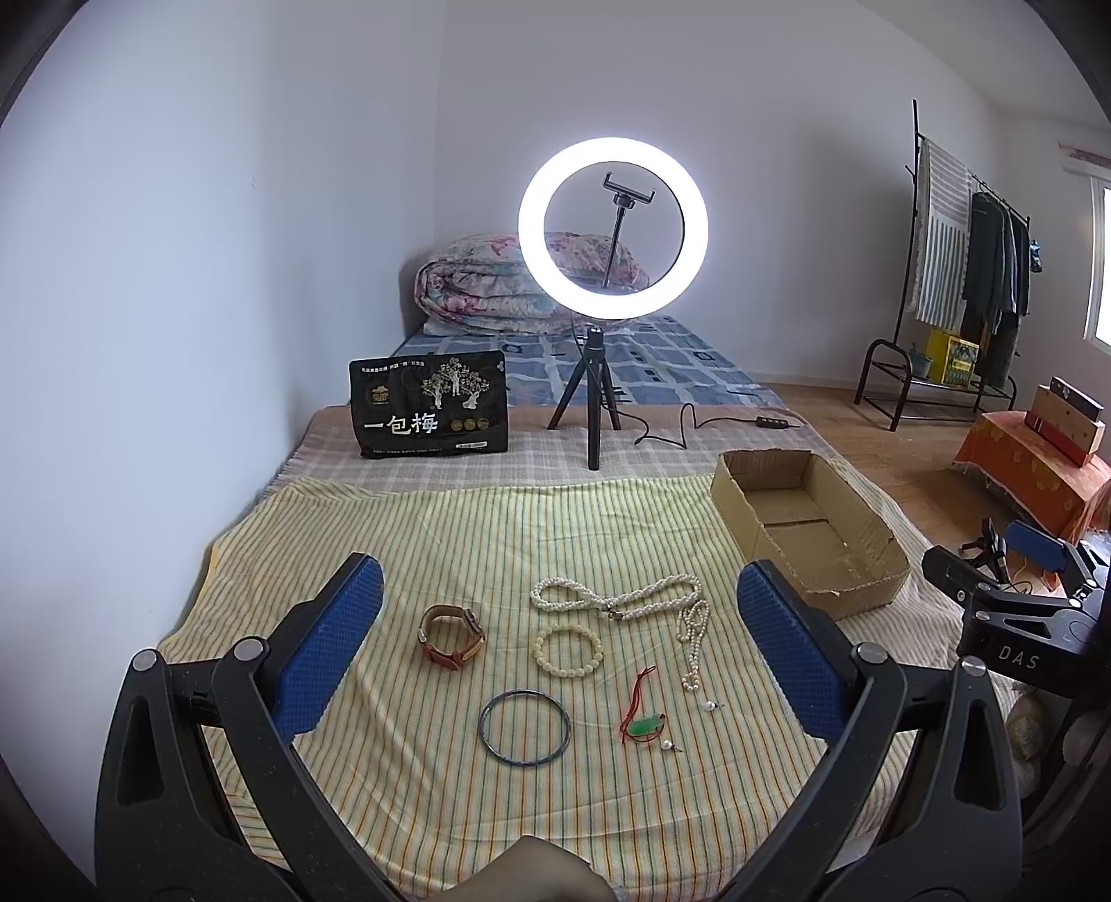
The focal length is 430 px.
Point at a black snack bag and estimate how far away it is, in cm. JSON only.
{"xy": [429, 403], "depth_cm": 60.3}
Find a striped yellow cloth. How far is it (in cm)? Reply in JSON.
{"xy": [431, 542], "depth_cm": 45.3}
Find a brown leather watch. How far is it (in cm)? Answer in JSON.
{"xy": [452, 637], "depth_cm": 34.6}
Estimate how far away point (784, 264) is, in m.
1.70
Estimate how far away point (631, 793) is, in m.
0.22
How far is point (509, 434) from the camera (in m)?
0.70
